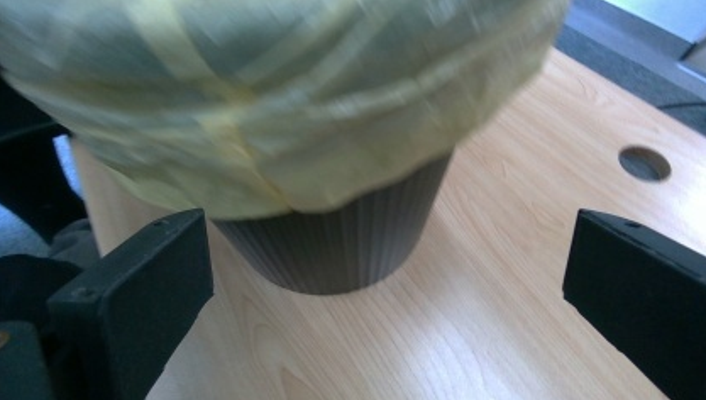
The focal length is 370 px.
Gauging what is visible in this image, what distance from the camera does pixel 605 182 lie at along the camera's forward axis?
1.232ft

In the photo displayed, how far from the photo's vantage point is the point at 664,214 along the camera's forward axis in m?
0.35

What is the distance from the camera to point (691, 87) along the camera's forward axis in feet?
4.39

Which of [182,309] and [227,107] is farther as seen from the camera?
[227,107]

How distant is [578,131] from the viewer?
41.5 centimetres

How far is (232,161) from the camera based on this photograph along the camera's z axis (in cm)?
13.7

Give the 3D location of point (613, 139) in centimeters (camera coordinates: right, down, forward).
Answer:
(28.9, -6.7, 40.6)

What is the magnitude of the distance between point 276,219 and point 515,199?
266 mm

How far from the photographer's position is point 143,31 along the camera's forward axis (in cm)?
10.2

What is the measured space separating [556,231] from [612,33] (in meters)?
1.66

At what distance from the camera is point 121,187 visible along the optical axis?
39.8 cm

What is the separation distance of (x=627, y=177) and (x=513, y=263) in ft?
0.55

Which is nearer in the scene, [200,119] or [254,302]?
[200,119]

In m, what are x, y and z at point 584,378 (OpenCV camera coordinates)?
(0.177, 0.137, 0.279)

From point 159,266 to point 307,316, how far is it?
262 millimetres

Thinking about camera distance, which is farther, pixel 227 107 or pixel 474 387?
pixel 474 387

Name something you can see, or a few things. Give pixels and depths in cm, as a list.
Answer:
- bin (351,243): 23.8 cm

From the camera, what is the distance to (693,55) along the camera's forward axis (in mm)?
1430
